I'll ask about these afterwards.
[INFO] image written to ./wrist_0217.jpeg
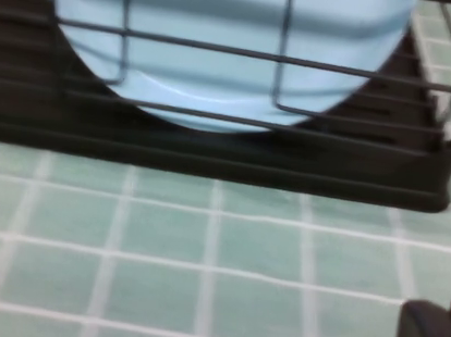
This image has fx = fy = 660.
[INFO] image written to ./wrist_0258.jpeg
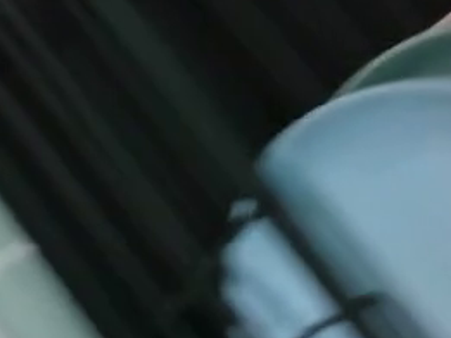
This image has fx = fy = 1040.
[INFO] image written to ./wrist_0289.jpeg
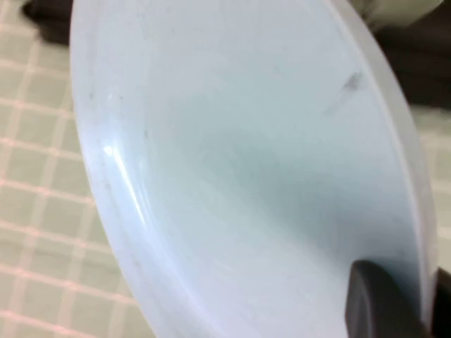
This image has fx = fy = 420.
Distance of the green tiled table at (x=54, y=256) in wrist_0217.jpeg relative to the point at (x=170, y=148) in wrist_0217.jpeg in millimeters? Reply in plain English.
They're about 95 millimetres apart.
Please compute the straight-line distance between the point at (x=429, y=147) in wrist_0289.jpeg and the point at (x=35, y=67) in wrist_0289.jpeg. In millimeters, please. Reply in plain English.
Close to 411 millimetres.
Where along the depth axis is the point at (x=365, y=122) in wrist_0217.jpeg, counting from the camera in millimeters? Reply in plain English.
I'd say 411 millimetres.
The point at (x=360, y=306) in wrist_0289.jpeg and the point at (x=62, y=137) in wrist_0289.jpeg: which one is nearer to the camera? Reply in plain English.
The closer one is the point at (x=360, y=306) in wrist_0289.jpeg.
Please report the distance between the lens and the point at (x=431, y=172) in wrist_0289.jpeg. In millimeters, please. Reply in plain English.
It's roughly 398 millimetres from the lens.
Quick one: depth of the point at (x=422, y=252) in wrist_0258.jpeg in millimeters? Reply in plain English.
It's roughly 295 millimetres from the lens.
